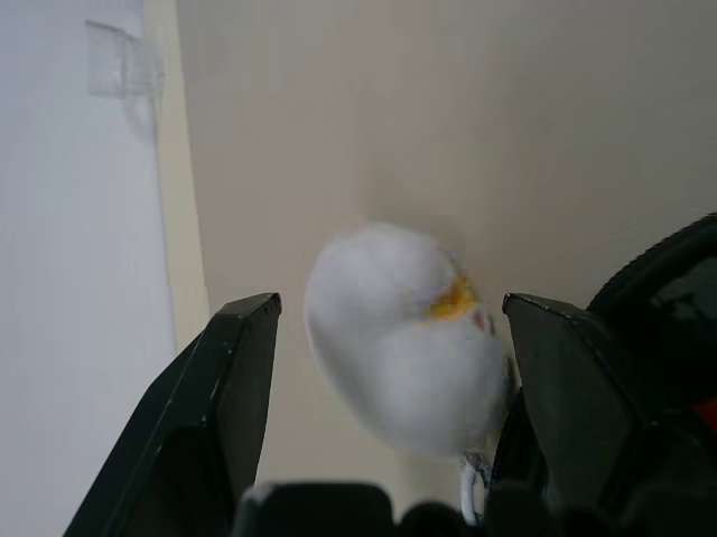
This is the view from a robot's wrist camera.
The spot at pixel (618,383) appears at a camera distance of 6.5 centimetres.
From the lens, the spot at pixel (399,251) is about 11.4 centimetres away.
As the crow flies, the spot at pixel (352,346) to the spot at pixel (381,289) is 1.6 centimetres.
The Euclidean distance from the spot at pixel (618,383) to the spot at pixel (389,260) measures 6.0 centimetres.
